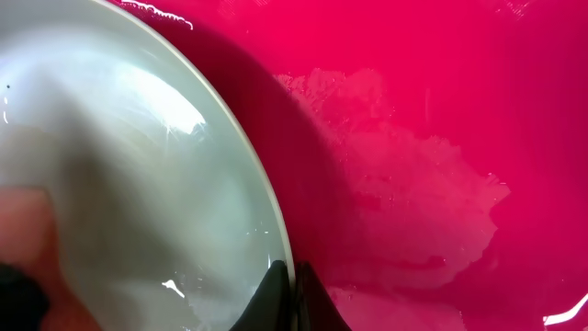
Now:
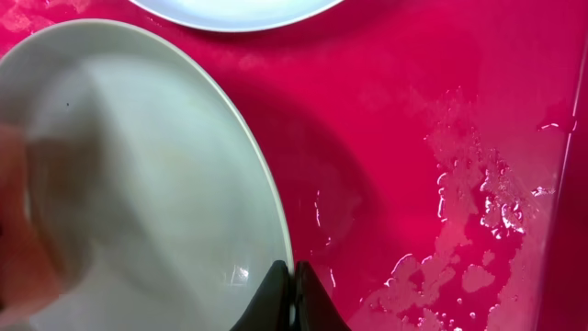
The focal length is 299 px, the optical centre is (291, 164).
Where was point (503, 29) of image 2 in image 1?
out of view
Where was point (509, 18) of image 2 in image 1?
out of view
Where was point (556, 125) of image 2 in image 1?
out of view
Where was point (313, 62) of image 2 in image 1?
out of view
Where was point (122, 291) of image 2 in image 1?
out of view
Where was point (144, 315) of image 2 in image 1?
out of view
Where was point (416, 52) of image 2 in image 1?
out of view
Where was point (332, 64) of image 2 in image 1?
out of view
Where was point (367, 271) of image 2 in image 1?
[531, 310]
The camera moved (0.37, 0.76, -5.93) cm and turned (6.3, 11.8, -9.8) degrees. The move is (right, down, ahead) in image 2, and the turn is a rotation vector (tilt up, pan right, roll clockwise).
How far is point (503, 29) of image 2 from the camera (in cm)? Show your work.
Match in image 1: out of view, so can't triangulate
Depth ≈ 14.3 cm
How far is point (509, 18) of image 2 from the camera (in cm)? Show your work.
Match in image 1: out of view, so can't triangulate
Depth ≈ 14.3 cm
